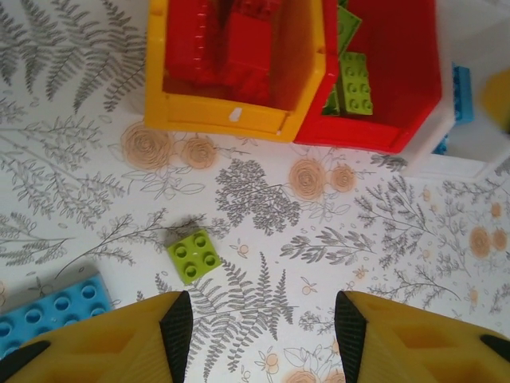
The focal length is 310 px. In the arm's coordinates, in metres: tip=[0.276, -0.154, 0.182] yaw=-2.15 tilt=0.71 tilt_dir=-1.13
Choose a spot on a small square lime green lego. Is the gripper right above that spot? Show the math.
Small square lime green lego: pixel (194, 255)
Where the gripper would land: (180, 264)
Error right in the image ≈ 0.010 m
Error up in the image ≈ 0.007 m
Image right, in the arm's axes = (cos(yaw), sin(yaw)) = (cos(-2.15), sin(-2.15)) = (-0.547, -0.837)
Image up, in the arm's axes = (-sin(yaw), cos(yaw)) = (0.837, -0.547)
Move = error right × image right + error up × image up = 0.010 × (-0.547, -0.837) + 0.007 × (0.837, -0.547) = (0.000, -0.012) m
Goal = tip + move = (0.276, -0.154) + (0.000, -0.012) = (0.276, -0.166) m
Distance to move = √(0.000² + (-0.012)²) = 0.012 m
Lined up (within 0.02 m)? 0.012 < 0.02, so yes
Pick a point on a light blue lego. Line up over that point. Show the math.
Light blue lego: pixel (52, 307)
Where the gripper would land: (180, 264)
Error right in the image ≈ -0.079 m
Error up in the image ≈ -0.023 m
Image right, in the arm's axes = (cos(yaw), sin(yaw)) = (cos(-2.15), sin(-2.15)) = (-0.547, -0.837)
Image up, in the arm's axes = (-sin(yaw), cos(yaw)) = (0.837, -0.547)
Move = error right × image right + error up × image up = -0.079 × (-0.547, -0.837) + (-0.023) × (0.837, -0.547) = (0.024, 0.079) m
Goal = tip + move = (0.276, -0.154) + (0.024, 0.079) = (0.300, -0.075) m
Distance to move = √(0.024² + 0.079²) = 0.083 m
Already lined up (within 0.02 m)? 0.083 ≥ 0.02, so no
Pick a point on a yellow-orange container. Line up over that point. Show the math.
Yellow-orange container: pixel (231, 122)
Where the gripper would land: (180, 264)
Error right in the image ≈ 0.034 m
Error up in the image ≈ 0.107 m
Image right, in the arm's axes = (cos(yaw), sin(yaw)) = (cos(-2.15), sin(-2.15)) = (-0.547, -0.837)
Image up, in the arm's axes = (-sin(yaw), cos(yaw)) = (0.837, -0.547)
Move = error right × image right + error up × image up = 0.034 × (-0.547, -0.837) + 0.107 × (0.837, -0.547) = (0.071, -0.087) m
Goal = tip + move = (0.276, -0.154) + (0.071, -0.087) = (0.347, -0.241) m
Distance to move = √(0.071² + (-0.087)²) = 0.112 m
Already lined up (within 0.02 m)? 0.112 ≥ 0.02, so no
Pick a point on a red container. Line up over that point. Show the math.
Red container: pixel (382, 137)
Where the gripper would land: (180, 264)
Error right in the image ≈ 0.181 m
Error up in the image ≈ 0.110 m
Image right, in the arm's axes = (cos(yaw), sin(yaw)) = (cos(-2.15), sin(-2.15)) = (-0.547, -0.837)
Image up, in the arm's axes = (-sin(yaw), cos(yaw)) = (0.837, -0.547)
Move = error right × image right + error up × image up = 0.181 × (-0.547, -0.837) + 0.110 × (0.837, -0.547) = (-0.007, -0.212) m
Goal = tip + move = (0.276, -0.154) + (-0.007, -0.212) = (0.269, -0.366) m
Distance to move = √((-0.007)² + (-0.212)²) = 0.212 m
Already lined up (within 0.02 m)? 0.212 ≥ 0.02, so no
